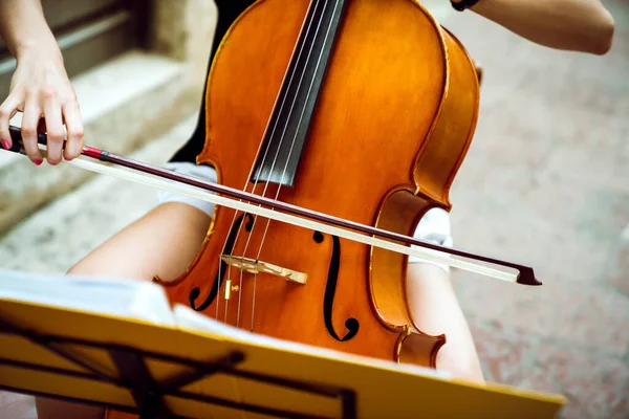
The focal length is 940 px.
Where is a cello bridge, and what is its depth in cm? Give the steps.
Pixel: (264, 268)
Endpoints: (220, 257), (306, 279)
Apparent span = √((306 − 220)² + (279 − 257)²) = 89 px
Real span ≈ 9.0 cm
Depth = focal length × real span ÷ apparent span = 940 × 9.0 ÷ 89 = 95.1 cm
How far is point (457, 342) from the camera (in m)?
1.009
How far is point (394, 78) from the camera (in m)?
1.033
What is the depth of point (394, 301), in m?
1.001
